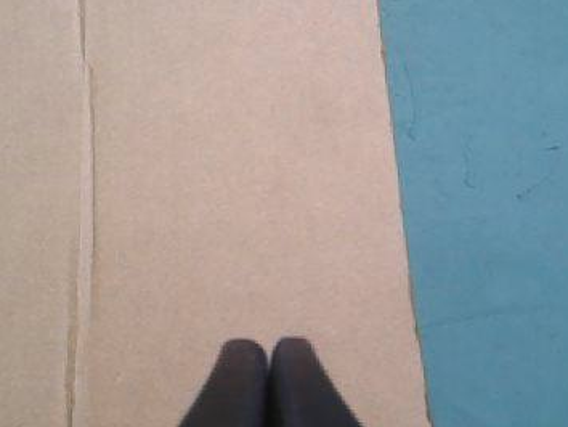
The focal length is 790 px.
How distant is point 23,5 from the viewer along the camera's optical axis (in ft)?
0.910

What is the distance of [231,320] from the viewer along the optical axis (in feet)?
0.784

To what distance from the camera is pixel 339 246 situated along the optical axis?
24.5 cm

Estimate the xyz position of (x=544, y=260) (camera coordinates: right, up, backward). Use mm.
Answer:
(77, -14, -241)

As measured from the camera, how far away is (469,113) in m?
0.257

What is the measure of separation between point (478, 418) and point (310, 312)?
0.182ft

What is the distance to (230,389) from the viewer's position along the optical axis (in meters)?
0.101

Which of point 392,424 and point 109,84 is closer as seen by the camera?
point 392,424

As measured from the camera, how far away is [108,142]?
26.0cm

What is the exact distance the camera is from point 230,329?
238 millimetres

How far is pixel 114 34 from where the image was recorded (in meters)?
0.272

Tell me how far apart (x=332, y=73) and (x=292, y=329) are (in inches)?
3.42

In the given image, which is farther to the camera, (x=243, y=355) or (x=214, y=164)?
(x=214, y=164)

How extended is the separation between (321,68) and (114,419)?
0.129 meters

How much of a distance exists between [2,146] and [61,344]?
7.1 cm

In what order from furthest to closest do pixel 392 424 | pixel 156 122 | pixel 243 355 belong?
pixel 156 122 → pixel 392 424 → pixel 243 355

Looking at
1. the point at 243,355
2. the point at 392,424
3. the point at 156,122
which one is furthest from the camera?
the point at 156,122

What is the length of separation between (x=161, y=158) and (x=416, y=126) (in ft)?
0.273

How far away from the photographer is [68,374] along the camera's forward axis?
0.236 meters

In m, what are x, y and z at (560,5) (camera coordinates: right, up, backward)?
(0.092, 0.069, -0.267)

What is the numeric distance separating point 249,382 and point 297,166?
0.512 ft

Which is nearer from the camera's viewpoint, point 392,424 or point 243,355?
point 243,355

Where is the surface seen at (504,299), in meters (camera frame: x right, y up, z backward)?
(0.065, -0.025, -0.238)
